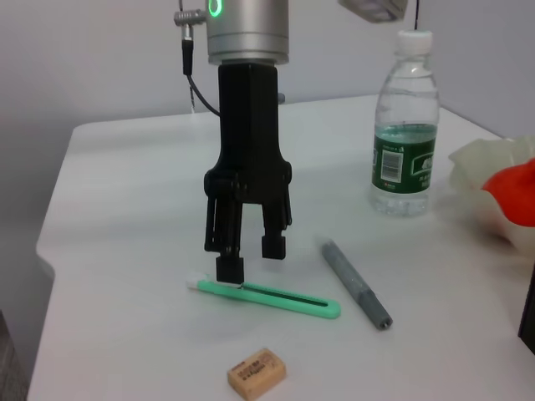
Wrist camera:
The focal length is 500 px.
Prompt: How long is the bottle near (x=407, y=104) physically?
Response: 17.9 cm.

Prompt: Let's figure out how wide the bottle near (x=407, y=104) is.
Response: 5.7 cm.

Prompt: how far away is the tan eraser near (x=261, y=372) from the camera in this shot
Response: 32.6 cm.

